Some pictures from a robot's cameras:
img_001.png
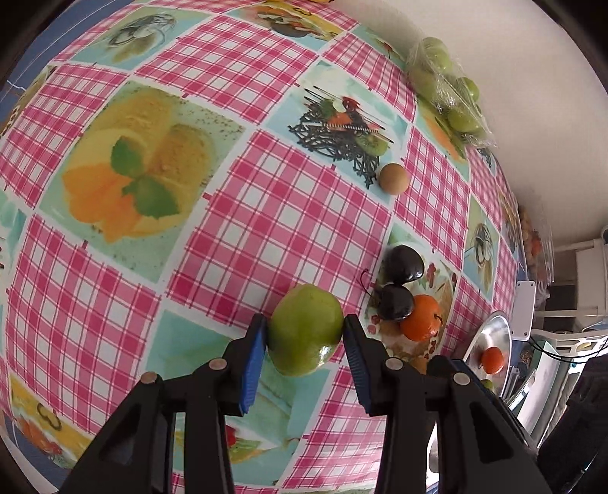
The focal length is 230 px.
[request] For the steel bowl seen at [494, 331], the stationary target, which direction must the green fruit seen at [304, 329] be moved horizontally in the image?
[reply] right
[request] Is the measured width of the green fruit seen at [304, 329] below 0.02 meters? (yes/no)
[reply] no
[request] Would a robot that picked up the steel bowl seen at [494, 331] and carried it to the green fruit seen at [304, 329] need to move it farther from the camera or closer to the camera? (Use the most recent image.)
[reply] closer
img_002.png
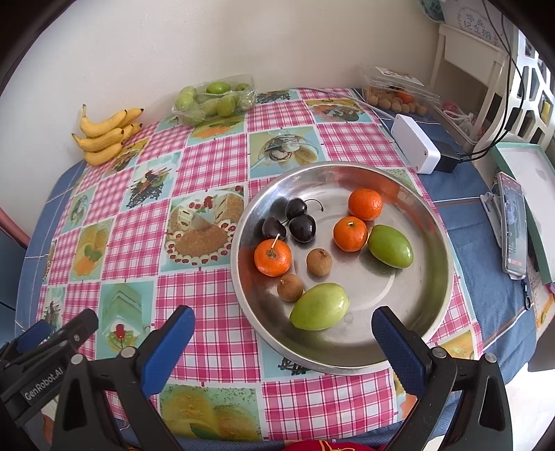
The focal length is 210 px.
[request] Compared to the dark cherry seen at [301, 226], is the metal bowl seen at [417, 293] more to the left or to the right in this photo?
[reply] right
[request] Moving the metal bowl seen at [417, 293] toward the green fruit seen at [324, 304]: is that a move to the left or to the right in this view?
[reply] left
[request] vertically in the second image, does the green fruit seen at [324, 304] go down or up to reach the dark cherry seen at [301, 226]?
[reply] up
